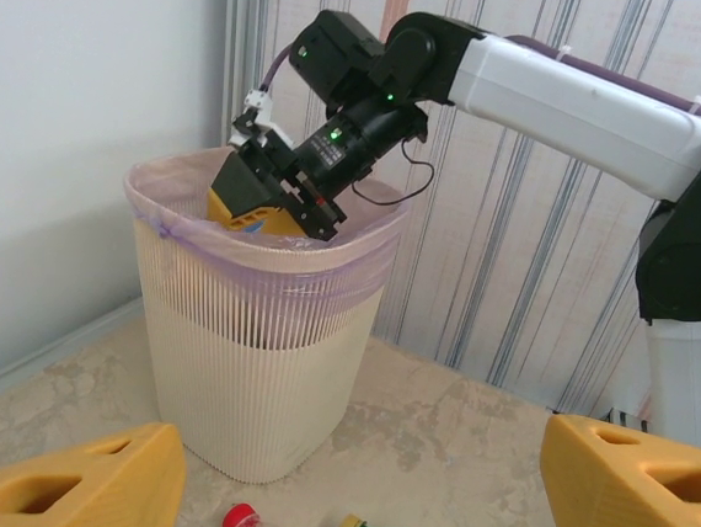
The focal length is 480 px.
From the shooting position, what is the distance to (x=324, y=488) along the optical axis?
1.748 feet

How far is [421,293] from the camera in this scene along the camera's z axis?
0.812m

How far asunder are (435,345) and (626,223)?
35.7cm

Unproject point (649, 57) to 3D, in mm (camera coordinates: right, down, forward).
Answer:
(357, -245, 563)

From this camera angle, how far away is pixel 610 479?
0.068 m

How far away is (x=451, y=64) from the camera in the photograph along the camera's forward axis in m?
0.355

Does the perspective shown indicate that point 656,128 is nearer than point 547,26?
Yes

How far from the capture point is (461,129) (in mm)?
690

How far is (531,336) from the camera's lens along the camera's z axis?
0.751 meters

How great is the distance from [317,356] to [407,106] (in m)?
0.239

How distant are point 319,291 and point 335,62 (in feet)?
0.644

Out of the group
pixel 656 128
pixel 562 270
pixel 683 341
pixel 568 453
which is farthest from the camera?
pixel 562 270

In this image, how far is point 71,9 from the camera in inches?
23.53

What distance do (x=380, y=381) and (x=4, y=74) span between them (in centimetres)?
61.5

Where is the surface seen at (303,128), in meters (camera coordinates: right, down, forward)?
(-0.079, -0.225, 0.802)

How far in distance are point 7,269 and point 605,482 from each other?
0.762 meters

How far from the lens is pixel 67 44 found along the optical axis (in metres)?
0.608

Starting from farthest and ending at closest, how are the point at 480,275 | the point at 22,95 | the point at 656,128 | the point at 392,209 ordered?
the point at 480,275
the point at 22,95
the point at 392,209
the point at 656,128

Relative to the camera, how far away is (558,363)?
0.745 metres

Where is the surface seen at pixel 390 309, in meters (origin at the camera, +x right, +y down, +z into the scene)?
(0.071, 0.082, 0.851)

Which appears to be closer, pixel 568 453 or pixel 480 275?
pixel 568 453

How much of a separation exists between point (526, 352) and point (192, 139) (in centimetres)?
68.4

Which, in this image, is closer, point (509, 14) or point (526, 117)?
point (526, 117)
